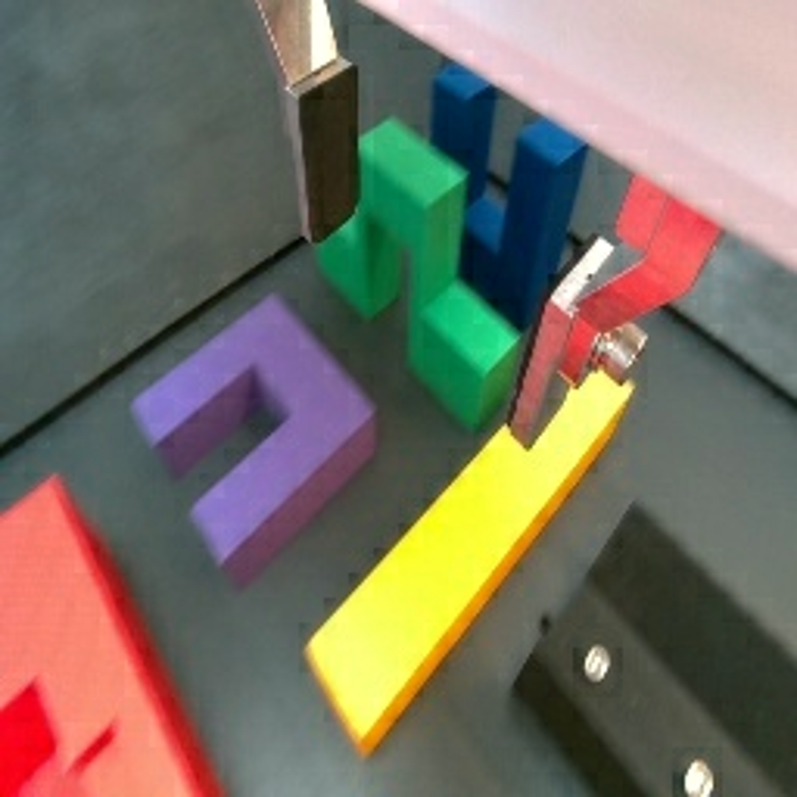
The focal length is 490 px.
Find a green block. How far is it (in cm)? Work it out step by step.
Location: (465, 353)
Opposite edges: (430, 389), (500, 319)
Size in pixels = √((500 − 430)² + (389 − 319)²) = 99 px
Real size ≈ 5.7 cm
Distance = focal length × real size ÷ size in pixels = 490 × 5.7 ÷ 99 = 28.2 cm
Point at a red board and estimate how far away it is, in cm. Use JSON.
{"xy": [76, 655], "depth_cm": 18.8}
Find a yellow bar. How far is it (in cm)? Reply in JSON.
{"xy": [375, 655], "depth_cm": 20.4}
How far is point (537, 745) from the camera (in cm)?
22.2
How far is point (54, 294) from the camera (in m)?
0.300
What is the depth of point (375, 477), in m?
0.288
